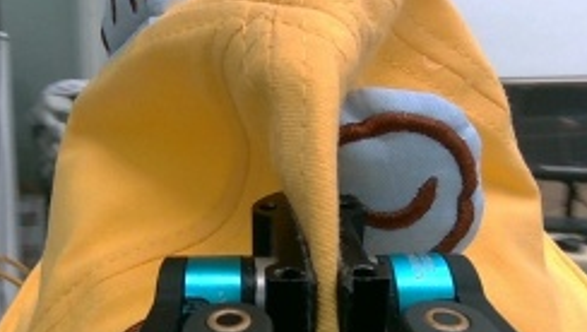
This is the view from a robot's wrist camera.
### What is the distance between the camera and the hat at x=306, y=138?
0.09 m

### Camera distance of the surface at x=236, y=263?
0.09 m

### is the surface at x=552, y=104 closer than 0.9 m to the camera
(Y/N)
N

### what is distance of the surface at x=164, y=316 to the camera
0.08 m

